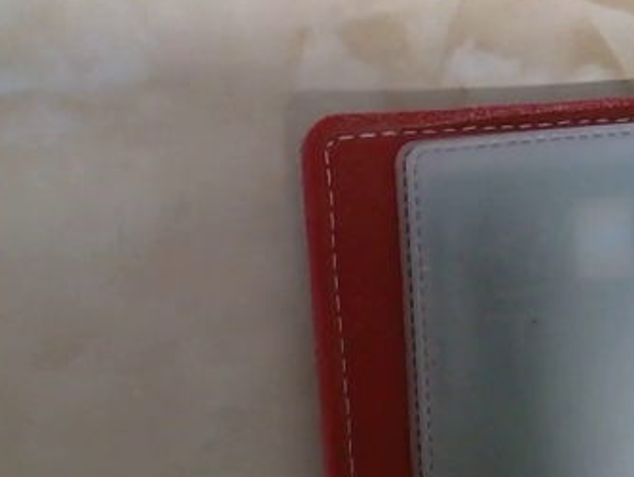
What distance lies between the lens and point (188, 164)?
10.6cm

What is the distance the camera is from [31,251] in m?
0.10

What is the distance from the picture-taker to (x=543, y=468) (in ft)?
0.39

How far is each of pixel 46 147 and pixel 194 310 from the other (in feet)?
0.10

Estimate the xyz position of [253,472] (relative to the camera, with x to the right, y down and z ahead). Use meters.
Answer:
(-0.010, 0.035, 0.111)

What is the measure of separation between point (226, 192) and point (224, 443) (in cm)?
3.7

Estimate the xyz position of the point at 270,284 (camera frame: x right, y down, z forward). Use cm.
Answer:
(-0.7, 0.7, 11.0)

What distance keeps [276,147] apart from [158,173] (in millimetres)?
17

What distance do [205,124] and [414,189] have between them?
0.03m

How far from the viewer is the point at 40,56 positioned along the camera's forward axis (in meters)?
0.10

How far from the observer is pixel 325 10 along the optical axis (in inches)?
4.27

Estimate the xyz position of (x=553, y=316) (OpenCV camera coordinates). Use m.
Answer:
(0.036, 0.012, 0.117)

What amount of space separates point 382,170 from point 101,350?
0.05 meters

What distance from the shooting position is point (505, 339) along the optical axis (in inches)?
4.54

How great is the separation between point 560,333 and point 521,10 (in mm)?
49

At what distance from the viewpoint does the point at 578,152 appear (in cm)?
11.6

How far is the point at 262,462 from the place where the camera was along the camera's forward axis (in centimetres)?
11.1

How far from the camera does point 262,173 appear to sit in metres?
0.11
